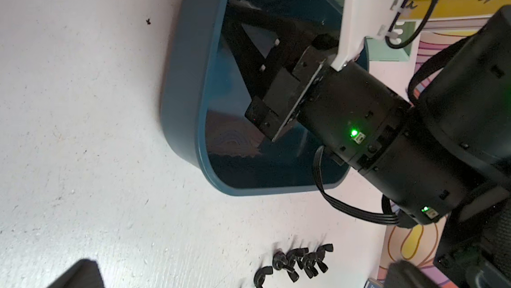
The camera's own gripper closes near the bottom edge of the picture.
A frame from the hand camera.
The storage box @ column 183, row 85 is at a depth of 0.198 m.
The side-to-side move that centers the gripper on the storage box @ column 183, row 85 is 0.038 m to the left.
In this camera frame, the fingers aim at the storage box @ column 183, row 85 once they move up.
